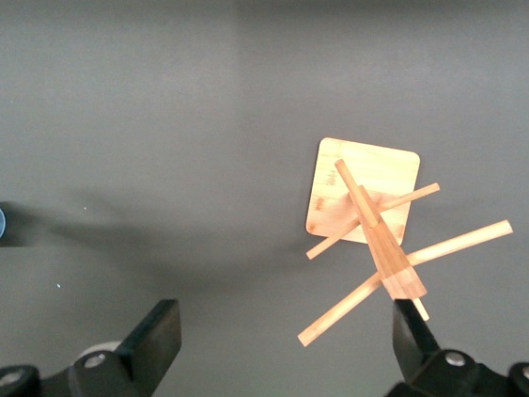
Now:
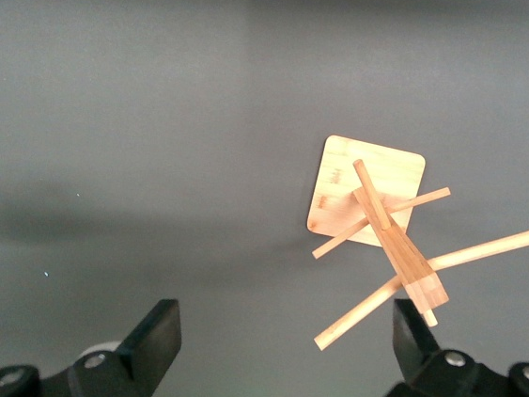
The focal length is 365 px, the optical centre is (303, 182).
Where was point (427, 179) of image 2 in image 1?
[422, 176]
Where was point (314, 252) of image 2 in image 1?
[308, 253]
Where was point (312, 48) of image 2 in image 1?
[301, 53]
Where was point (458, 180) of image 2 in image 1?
[454, 175]
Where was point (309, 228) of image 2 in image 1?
[308, 230]
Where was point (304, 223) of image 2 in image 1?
[303, 225]
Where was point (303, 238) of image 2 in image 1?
[303, 240]
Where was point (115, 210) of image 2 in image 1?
[120, 220]
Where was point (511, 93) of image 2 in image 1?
[503, 86]
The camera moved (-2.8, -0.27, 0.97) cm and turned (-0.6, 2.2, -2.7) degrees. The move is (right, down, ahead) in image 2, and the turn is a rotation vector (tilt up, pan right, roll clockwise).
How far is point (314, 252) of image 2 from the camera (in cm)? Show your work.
Match in image 1: (308, 253)
Lens distortion: small
With the camera's turn undone = (308, 253) rotated by (0.6, -2.2, 2.7) degrees = (291, 249)
Disparity in x = 291 − 314 = -23 px
Pixels from centre = 291 − 303 = -12 px
Depth = (focal length × move right − pixels from centre × move ahead) / disparity = (365 × (-2.8) − (-12) × 0.97) / (-23) = (-1022 − (-11.64)) / (-23) = -1010.36 / (-23) = 43.9 cm
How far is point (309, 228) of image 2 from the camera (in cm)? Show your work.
Match in image 1: (308, 230)
Lens distortion: small
With the camera's turn undone = (308, 230) rotated by (0.6, -2.2, 2.7) degrees = (292, 226)
Disparity in x = 292 − 309 = -17 px
Pixels from centre = 292 − 303 = -11 px
Depth = (focal length × move right − pixels from centre × move ahead) / disparity = (365 × (-2.8) − (-11) × 0.97) / (-17) = (-1022 − (-10.67)) / (-17) = -1011.33 / (-17) = 59.5 cm
